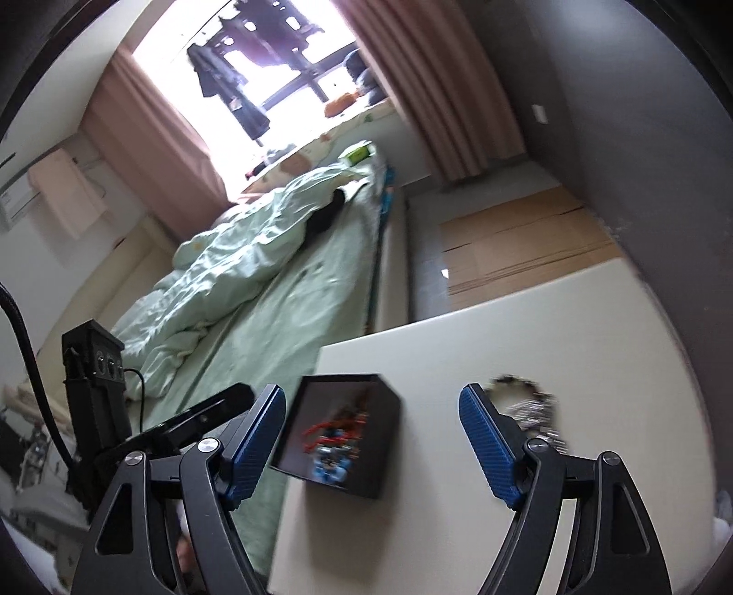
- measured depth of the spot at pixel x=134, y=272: 64.7 inches
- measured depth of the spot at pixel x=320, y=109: 76.3 inches
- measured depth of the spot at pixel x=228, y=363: 21.7 inches
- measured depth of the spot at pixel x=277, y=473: 11.9 inches
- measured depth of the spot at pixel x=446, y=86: 40.3 inches
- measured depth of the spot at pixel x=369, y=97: 50.6 inches
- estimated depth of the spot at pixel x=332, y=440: 10.0 inches
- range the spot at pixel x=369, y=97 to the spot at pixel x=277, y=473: 69.7 inches
